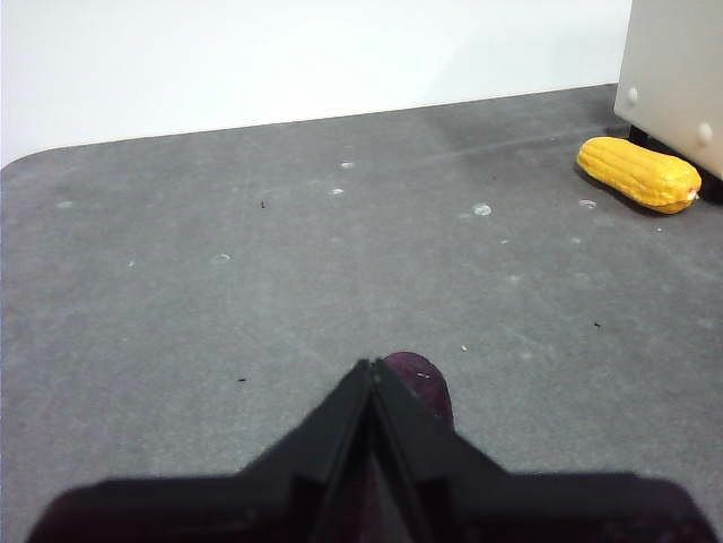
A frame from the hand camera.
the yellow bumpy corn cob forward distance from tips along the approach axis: 30.0 centimetres
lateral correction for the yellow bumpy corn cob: right by 22.8 centimetres
